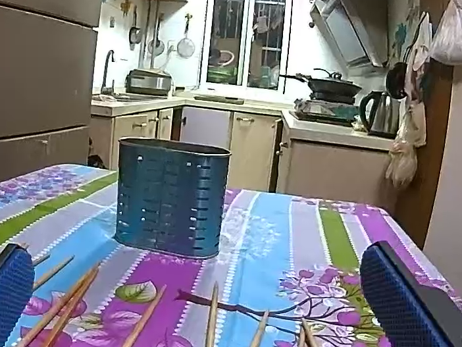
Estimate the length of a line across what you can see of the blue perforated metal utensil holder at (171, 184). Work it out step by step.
Physical size ≈ 14.1 cm
Opposite edges: (118, 191), (222, 203)
Apparent size = √((222 - 118)² + (203 - 191)²) = 105 px
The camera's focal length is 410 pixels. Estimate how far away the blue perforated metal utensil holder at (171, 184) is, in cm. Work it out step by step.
Distance from the camera = focal length × physical size / apparent size = 410 × 14.1 / 105 = 55.1 cm
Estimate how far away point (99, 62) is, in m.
2.825
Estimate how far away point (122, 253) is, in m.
0.502
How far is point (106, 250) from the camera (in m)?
0.507
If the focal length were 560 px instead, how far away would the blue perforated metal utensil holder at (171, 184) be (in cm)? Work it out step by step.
Distance from the camera = focal length × physical size / apparent size = 560 × 14.1 / 105 = 75.2 cm
